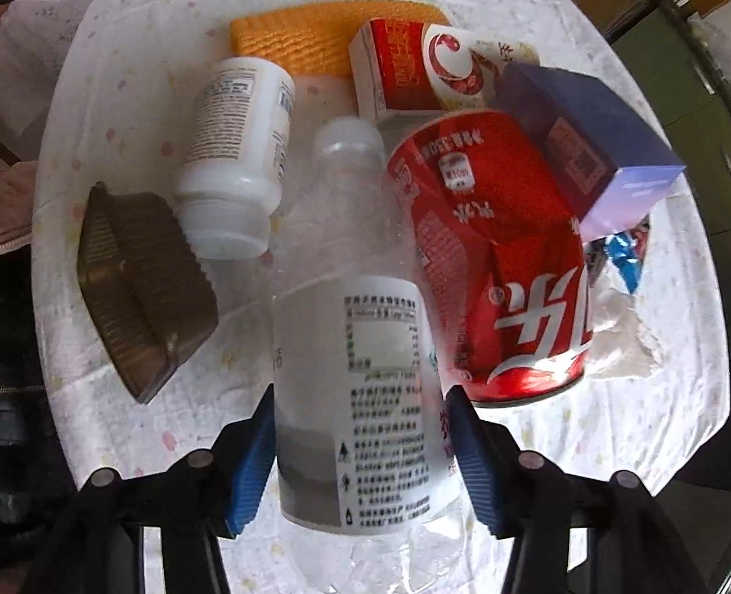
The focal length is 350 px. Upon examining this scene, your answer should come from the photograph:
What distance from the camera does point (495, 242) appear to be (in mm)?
106

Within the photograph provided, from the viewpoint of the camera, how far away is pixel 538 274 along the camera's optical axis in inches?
4.05

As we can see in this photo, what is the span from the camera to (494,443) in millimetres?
77

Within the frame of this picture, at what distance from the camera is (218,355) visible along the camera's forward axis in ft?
0.465

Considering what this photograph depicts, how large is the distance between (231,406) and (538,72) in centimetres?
21.3

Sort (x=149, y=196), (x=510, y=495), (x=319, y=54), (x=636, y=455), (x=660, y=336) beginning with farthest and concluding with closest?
(x=660, y=336) → (x=636, y=455) → (x=319, y=54) → (x=149, y=196) → (x=510, y=495)

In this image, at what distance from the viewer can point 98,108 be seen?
140mm

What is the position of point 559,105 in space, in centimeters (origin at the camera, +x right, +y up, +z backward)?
(8.2, 8.2, -11.4)

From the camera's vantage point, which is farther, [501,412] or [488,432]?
[501,412]

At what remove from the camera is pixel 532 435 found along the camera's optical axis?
172 millimetres

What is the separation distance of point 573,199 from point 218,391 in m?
0.170

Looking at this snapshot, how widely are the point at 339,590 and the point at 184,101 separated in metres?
0.280

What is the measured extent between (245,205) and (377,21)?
111 mm

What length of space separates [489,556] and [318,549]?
0.106 meters

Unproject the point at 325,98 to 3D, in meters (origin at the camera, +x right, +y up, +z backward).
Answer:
(-0.022, 0.113, -0.172)

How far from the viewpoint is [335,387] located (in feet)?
0.272

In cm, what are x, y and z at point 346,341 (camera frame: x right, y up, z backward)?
(-0.5, -1.1, -8.6)

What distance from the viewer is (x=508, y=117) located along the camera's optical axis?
117 millimetres

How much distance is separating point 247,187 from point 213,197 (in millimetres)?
13

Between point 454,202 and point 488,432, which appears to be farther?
point 454,202

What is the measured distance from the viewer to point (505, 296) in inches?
4.06

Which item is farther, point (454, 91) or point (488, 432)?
point (454, 91)

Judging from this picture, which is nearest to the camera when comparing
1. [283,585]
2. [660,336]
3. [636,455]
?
[283,585]
